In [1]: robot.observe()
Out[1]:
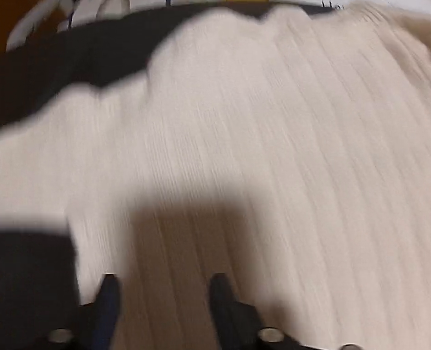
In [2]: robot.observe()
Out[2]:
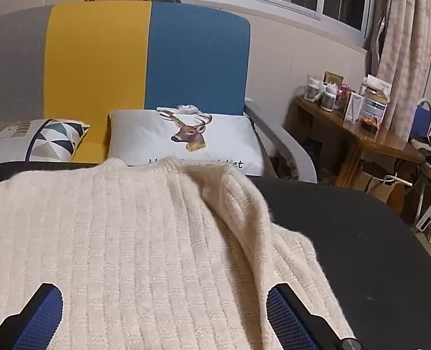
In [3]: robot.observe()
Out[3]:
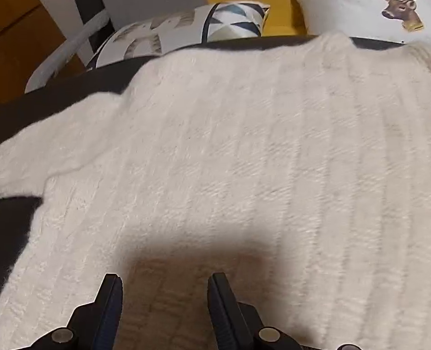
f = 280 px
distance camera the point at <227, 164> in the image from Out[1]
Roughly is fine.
about 19 centimetres
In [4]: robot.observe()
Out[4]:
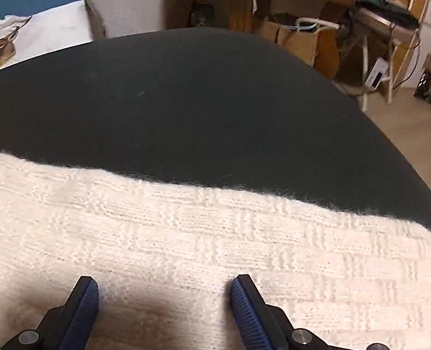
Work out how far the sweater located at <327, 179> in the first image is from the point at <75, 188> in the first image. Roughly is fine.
about 19 centimetres
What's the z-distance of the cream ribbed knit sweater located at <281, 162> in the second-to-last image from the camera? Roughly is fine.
about 18 centimetres
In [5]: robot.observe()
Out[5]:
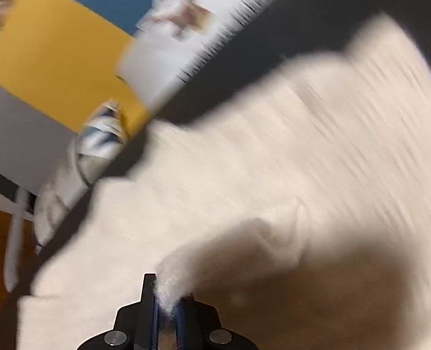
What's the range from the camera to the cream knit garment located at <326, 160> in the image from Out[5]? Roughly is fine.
about 13 centimetres
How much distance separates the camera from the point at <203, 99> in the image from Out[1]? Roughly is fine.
about 23 centimetres
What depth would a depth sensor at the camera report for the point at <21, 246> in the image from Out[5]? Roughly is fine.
about 80 centimetres
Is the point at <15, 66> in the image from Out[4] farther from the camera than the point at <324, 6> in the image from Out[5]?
yes
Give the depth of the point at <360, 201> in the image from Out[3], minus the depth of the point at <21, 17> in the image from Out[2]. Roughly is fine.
-62 centimetres
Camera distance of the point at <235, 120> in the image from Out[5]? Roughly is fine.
about 19 centimetres
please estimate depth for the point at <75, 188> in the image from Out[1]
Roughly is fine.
about 20 centimetres
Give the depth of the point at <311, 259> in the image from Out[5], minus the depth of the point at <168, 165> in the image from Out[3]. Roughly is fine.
-9 centimetres
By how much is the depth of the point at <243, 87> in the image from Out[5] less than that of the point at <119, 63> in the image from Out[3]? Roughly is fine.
18 centimetres
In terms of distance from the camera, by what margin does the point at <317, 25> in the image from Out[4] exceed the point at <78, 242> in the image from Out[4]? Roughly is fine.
about 66 centimetres
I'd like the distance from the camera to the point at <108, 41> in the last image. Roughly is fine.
about 72 centimetres
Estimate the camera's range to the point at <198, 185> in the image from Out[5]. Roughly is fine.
about 19 centimetres
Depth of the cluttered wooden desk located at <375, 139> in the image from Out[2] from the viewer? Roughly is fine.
about 104 centimetres
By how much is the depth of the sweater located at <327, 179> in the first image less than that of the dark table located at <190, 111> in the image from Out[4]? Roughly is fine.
4 centimetres
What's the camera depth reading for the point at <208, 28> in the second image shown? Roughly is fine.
about 95 centimetres
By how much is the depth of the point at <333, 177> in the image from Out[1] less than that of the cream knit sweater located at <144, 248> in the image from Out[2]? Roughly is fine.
14 centimetres
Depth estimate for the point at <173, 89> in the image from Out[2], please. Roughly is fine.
about 97 centimetres
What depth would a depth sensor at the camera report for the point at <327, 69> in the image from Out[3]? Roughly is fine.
about 23 centimetres
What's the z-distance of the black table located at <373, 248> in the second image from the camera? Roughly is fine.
about 42 centimetres
